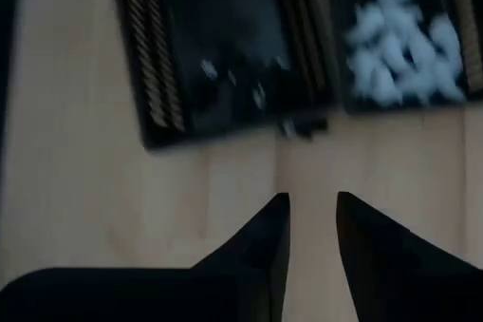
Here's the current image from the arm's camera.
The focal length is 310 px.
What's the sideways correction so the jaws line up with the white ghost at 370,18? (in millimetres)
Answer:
53 to the right
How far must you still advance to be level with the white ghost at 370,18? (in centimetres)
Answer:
14
